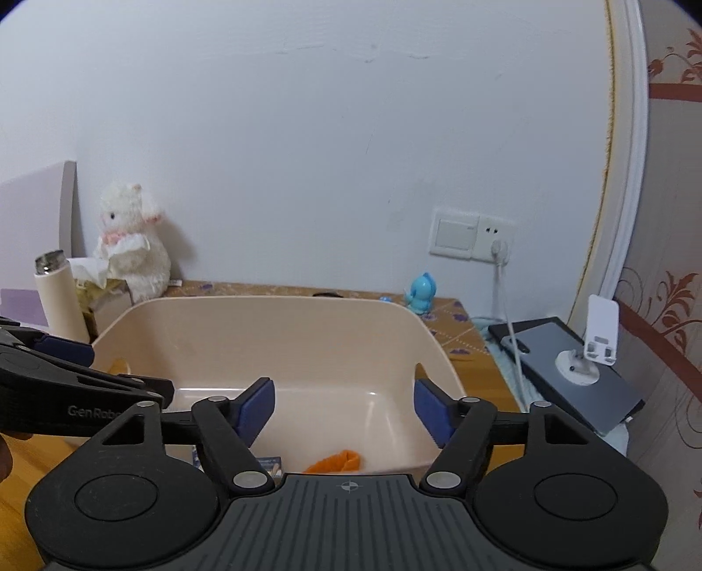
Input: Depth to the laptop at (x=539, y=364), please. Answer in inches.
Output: Around 19.9 inches
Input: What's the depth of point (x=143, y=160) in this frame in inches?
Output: Around 19.9 inches
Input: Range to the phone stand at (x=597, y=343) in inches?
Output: Around 16.5 inches
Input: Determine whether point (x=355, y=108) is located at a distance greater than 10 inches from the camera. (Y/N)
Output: Y
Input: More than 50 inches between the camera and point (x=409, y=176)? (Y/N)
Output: N
